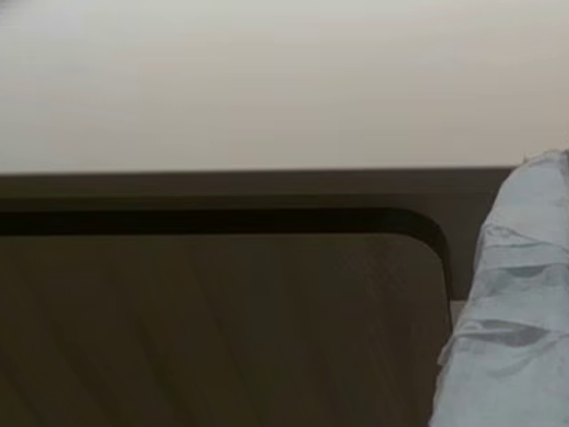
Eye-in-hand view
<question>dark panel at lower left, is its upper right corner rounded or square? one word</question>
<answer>Rounded</answer>
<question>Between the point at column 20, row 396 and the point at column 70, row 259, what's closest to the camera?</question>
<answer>the point at column 70, row 259</answer>
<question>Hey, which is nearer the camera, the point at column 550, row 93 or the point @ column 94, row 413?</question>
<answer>the point at column 550, row 93</answer>
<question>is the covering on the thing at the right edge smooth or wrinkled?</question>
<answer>wrinkled</answer>
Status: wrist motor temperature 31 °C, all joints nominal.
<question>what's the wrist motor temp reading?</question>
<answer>The wrist motor temperature is 31 °C.</answer>
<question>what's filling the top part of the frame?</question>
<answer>a plain, pale surface</answer>
